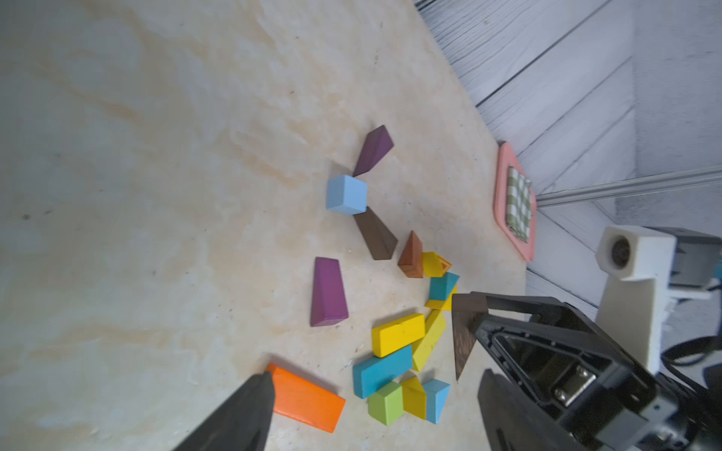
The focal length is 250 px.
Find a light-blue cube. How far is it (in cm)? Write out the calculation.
Pixel: (344, 196)
Edges: (327, 194), (366, 195)
Size in the image = sqrt((366 - 327)^2 + (195 - 194)^2) = 39 px
True size ≈ 4.1 cm
Distance = focal length * true size / size in the image = 250 * 4.1 / 39 = 26.3 cm
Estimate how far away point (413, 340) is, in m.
0.334
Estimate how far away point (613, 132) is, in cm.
60.3
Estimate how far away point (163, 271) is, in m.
0.170
